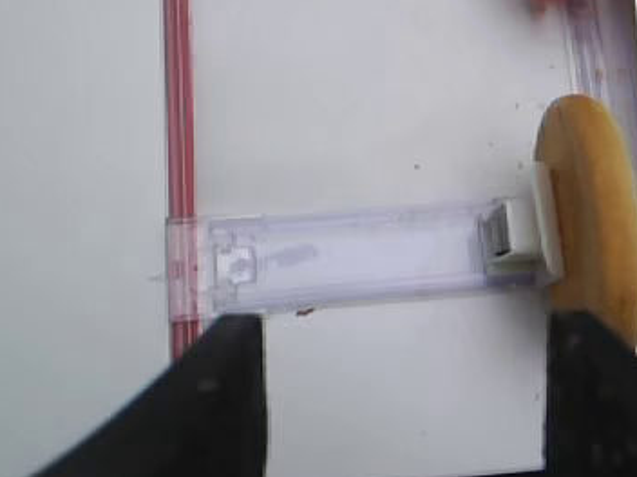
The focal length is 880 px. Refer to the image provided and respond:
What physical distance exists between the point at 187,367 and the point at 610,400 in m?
0.046

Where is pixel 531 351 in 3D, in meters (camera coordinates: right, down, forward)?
(0.082, 0.044, 0.339)

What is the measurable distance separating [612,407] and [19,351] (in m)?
0.289

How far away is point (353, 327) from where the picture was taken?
0.341 meters

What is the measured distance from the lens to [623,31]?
359 millimetres

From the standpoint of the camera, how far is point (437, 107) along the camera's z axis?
1.164 ft

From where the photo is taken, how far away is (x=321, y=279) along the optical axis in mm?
344

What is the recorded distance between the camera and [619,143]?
0.838ft

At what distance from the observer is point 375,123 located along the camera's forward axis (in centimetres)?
35.4

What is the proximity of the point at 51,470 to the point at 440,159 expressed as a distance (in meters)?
0.282

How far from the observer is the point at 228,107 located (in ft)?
1.166

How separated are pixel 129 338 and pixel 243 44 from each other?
0.123m

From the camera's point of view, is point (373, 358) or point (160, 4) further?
point (160, 4)

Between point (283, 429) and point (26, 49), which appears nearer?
point (283, 429)

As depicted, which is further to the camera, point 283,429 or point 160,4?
point 160,4

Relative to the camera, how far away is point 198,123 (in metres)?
0.354

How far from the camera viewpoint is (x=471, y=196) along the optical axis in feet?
1.144

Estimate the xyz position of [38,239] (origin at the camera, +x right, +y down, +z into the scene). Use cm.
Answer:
(-10.4, 0.0, 34.8)

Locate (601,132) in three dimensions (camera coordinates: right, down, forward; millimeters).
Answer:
(85, -31, 257)

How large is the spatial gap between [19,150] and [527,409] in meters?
0.218

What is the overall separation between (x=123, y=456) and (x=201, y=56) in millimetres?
292
